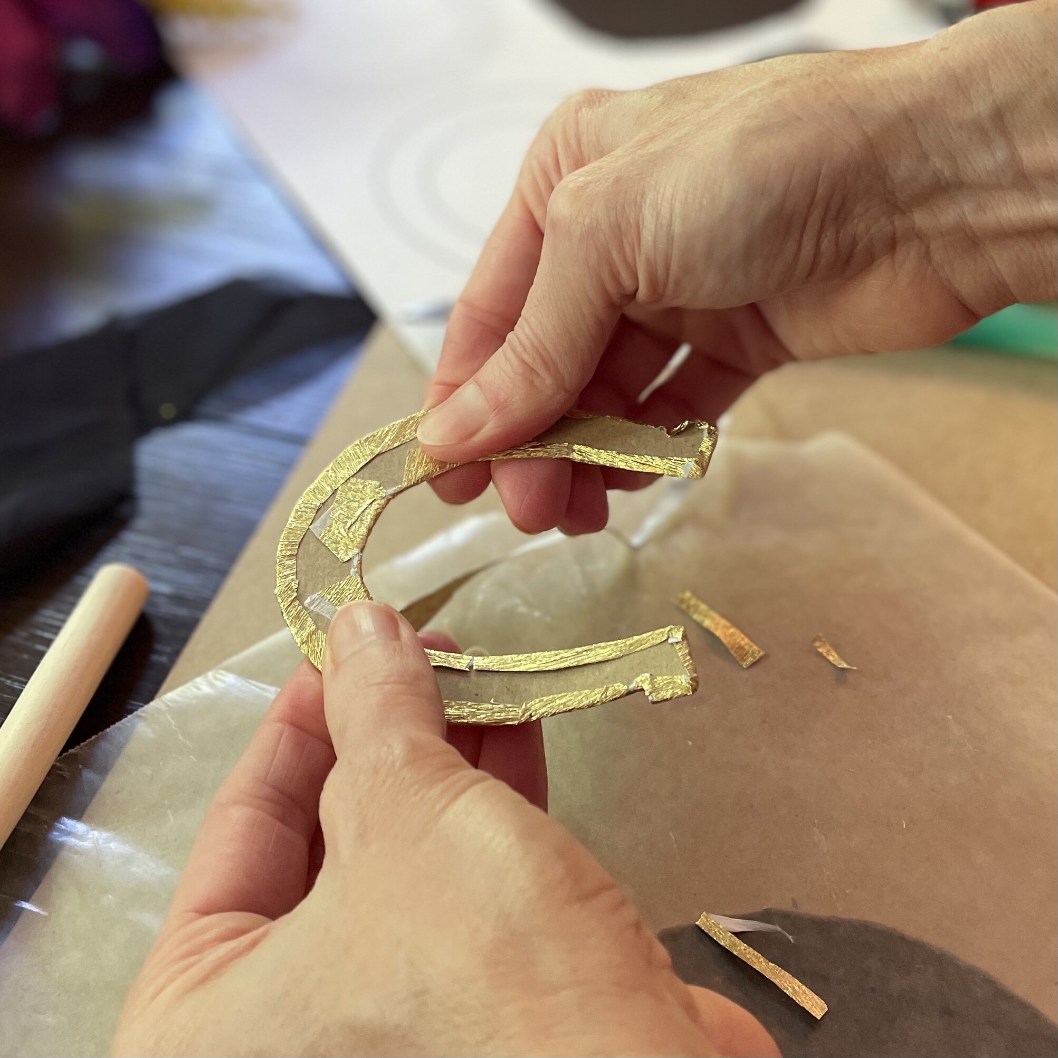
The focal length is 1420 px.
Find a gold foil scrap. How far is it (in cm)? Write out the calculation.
Pixel: (764, 967)
Opposite edges: (699, 918), (825, 1012)
Size in the image = √((825 - 699)² + (1012 - 918)²) = 157 px
Physical size ≈ 3.3 cm
Distance from the camera = focal length · physical size / size in the image = 1420 · 3.3 / 157 = 29.8 cm
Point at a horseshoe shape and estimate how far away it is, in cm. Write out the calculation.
Pixel: (464, 675)
Opposite edges: (283, 535), (683, 630)
Size in the image = √((683 - 283)² + (630 - 535)²) = 411 px
Physical size ≈ 9.1 cm
Distance from the camera = focal length · physical size / size in the image = 1420 · 9.1 / 411 = 31.4 cm
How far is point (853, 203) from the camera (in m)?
0.31
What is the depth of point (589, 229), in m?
0.30
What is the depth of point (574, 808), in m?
0.32
